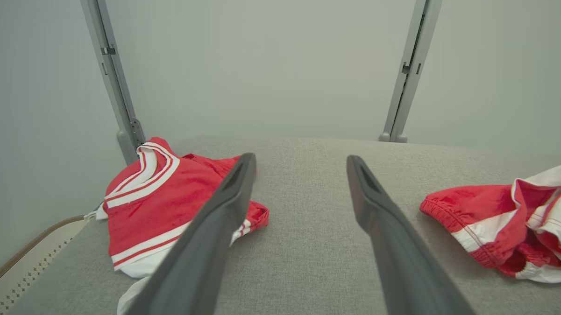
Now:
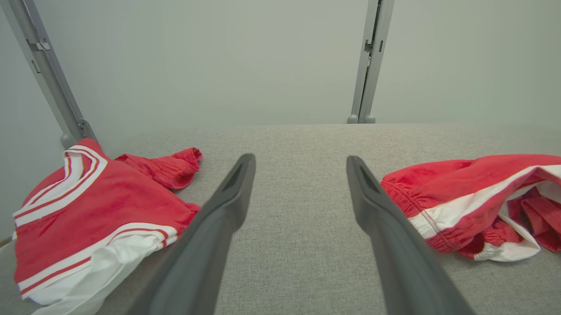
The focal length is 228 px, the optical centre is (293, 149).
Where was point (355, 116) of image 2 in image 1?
[387, 134]
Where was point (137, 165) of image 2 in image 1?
[204, 164]
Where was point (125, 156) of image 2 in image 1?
[191, 155]
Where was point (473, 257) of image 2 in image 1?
[515, 275]
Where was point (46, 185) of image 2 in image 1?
[128, 175]
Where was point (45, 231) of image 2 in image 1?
[133, 214]
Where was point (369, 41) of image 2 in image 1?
[407, 64]
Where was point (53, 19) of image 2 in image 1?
[121, 28]
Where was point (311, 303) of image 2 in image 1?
[365, 300]
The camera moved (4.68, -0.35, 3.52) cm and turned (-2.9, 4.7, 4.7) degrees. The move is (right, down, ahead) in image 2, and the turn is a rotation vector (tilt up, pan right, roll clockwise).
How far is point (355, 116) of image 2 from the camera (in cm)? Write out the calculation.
Same point in image 1: (387, 134)
Lens distortion: small
Corrected for the turn = (387, 134) rotated by (2.9, -4.7, -4.7) degrees = (364, 116)
Disparity in x = 364 - 355 = 9 px, too small to triangulate
Estimated depth ≈ 85.1 cm
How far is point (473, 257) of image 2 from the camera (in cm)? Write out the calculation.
Same point in image 1: (515, 275)
Lens distortion: too large to triangulate
Estimated depth ≈ 21.3 cm
